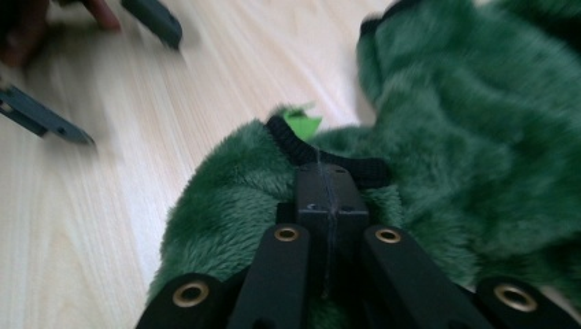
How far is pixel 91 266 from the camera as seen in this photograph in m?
0.144

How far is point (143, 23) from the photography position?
19.3 centimetres

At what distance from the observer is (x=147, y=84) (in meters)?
0.194

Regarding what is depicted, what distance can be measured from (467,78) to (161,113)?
16.3 cm

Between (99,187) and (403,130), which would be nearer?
(403,130)

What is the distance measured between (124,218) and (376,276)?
0.138 m

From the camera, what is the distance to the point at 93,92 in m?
0.198

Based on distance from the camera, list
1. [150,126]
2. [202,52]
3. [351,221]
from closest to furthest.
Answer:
[351,221]
[150,126]
[202,52]

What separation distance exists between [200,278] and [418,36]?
13.4 centimetres

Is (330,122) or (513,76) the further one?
(330,122)

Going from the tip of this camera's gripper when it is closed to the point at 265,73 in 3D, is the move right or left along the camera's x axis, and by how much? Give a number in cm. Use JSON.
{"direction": "left", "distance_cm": 2.4}

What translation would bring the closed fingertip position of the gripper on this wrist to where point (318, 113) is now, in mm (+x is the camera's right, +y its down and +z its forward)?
(7, -35, 52)

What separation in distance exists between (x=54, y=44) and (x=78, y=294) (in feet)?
0.642

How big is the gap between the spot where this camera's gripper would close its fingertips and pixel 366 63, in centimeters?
7.7

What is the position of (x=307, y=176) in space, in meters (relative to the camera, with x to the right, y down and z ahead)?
(0.006, 0.004, 0.094)

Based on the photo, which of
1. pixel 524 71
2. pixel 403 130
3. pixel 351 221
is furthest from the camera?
pixel 524 71

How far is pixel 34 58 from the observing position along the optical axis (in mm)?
224

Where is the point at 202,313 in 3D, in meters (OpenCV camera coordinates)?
(-0.015, 0.026, 0.052)

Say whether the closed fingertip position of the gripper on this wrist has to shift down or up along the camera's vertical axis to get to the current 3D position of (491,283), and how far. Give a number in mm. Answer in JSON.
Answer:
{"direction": "down", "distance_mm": 16}

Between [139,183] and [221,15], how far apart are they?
13.3cm

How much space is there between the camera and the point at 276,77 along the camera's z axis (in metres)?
0.181

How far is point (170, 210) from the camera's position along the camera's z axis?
0.488 feet

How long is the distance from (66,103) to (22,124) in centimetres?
5.1

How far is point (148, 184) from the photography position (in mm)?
160

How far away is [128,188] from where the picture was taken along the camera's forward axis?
0.161 m

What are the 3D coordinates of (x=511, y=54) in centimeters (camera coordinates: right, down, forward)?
(9.2, -4.6, 12.3)

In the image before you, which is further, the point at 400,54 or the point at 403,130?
the point at 400,54
